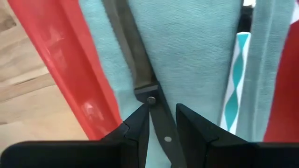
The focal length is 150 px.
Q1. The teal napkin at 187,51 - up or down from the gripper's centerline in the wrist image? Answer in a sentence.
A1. Aiming the end effector at the teal napkin at 187,51 requires, in the camera image, a move up.

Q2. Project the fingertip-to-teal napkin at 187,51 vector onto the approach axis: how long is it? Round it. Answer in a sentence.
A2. The teal napkin at 187,51 lies ahead of the gripper tips, along the gripper axis, by 0.02 metres.

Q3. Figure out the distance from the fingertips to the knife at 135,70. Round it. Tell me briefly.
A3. The knife at 135,70 sits 0.04 metres from the gripper's fingertips.

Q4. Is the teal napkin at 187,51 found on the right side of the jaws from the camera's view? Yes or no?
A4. yes

